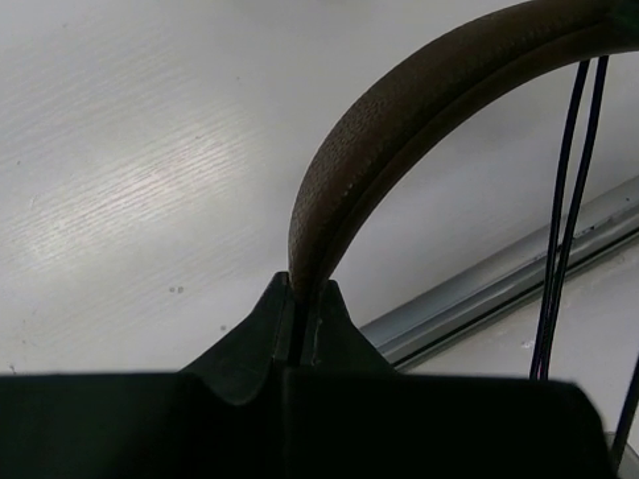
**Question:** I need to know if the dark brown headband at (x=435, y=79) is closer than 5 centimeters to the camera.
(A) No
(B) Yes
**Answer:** (A)

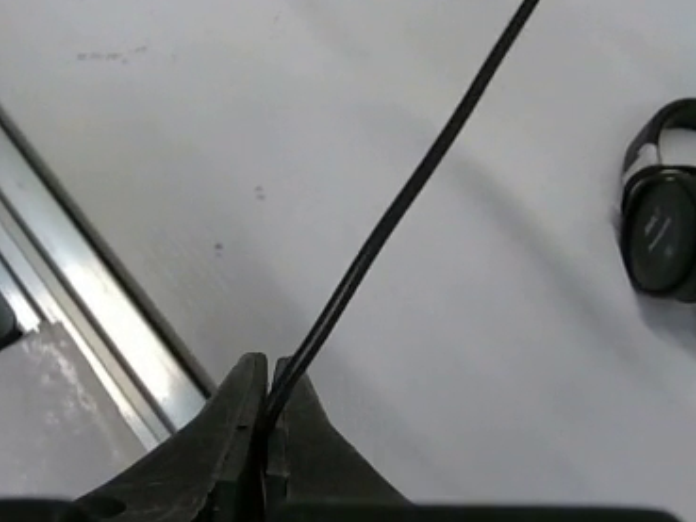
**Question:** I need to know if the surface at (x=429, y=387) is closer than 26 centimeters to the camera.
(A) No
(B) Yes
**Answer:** (A)

